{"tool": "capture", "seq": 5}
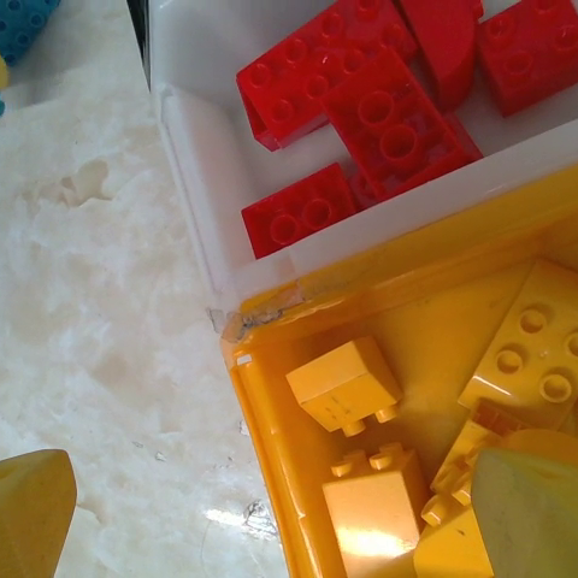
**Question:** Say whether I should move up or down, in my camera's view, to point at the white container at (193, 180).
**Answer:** up

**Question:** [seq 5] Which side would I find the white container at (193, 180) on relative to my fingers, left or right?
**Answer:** left

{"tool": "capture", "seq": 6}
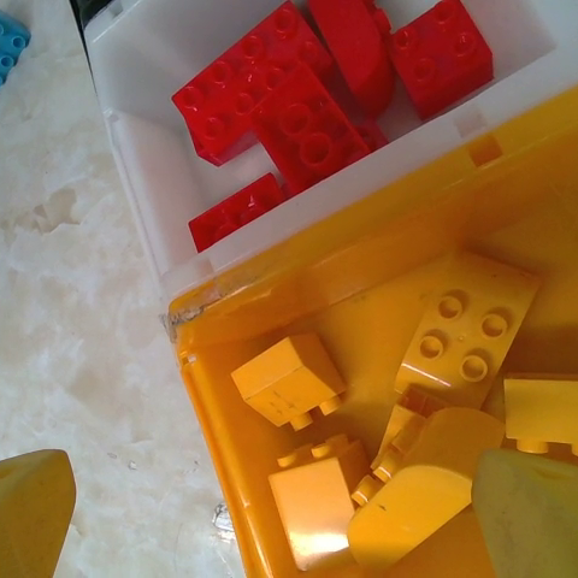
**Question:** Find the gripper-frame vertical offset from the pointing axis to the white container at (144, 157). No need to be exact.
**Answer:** 33 mm up

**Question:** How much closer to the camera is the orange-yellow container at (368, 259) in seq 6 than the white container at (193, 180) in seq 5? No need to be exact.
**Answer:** 48 mm

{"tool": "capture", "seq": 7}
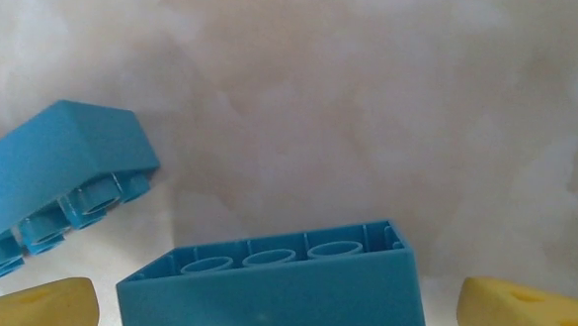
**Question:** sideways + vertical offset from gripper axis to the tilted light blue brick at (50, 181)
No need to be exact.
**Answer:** 51 mm to the left, 29 mm up

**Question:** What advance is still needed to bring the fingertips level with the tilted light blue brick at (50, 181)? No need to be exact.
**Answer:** around 6 mm

